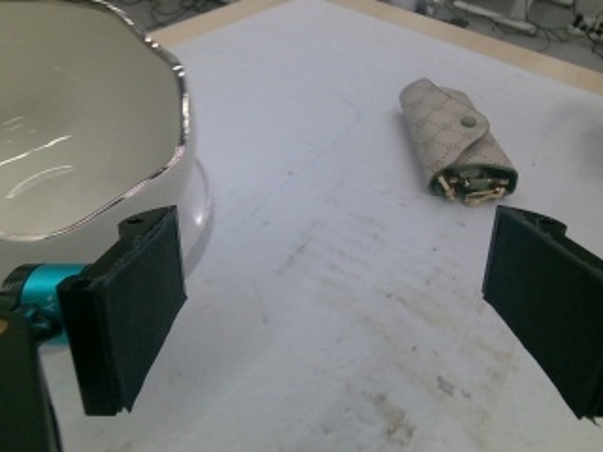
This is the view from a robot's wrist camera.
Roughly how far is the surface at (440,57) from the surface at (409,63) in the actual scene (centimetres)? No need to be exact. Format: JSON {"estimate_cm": 4}
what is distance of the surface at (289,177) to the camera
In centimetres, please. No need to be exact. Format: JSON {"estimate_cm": 28}
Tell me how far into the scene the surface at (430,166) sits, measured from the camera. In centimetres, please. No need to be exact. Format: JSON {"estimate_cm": 27}
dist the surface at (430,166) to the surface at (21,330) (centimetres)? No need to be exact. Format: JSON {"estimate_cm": 25}
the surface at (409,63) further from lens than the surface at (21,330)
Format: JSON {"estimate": true}
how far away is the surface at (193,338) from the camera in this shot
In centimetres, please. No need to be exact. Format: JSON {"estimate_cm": 19}
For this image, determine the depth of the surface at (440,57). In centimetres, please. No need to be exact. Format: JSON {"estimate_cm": 44}
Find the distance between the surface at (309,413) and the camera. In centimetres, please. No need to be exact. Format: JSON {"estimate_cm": 17}
